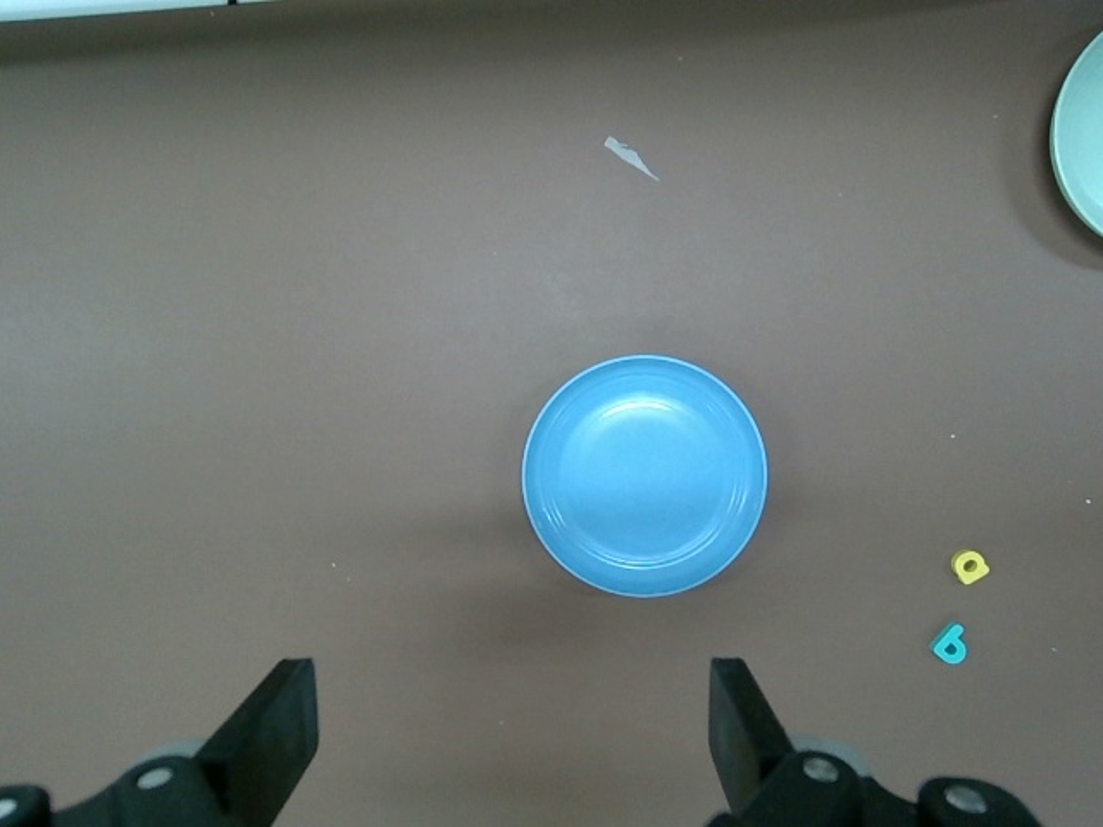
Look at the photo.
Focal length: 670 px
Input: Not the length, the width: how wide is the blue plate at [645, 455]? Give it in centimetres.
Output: 19.7 centimetres
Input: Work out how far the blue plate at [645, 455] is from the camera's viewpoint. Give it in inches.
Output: 21.9 inches
